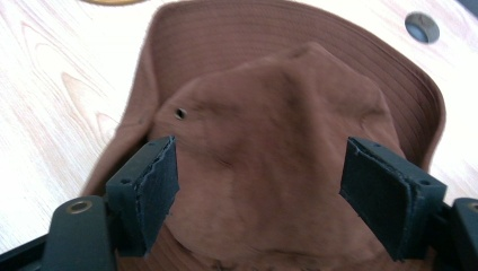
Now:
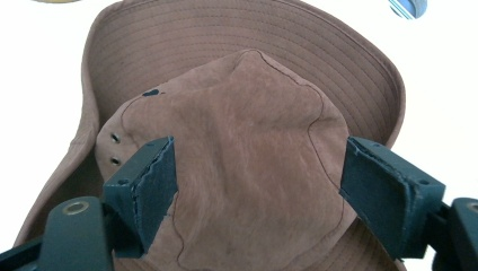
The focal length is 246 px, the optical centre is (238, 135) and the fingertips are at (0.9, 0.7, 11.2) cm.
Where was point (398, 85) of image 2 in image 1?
[435, 94]
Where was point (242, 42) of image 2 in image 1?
[281, 49]
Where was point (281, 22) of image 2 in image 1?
[318, 33]
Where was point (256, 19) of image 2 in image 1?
[295, 30]
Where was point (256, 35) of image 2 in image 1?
[294, 44]
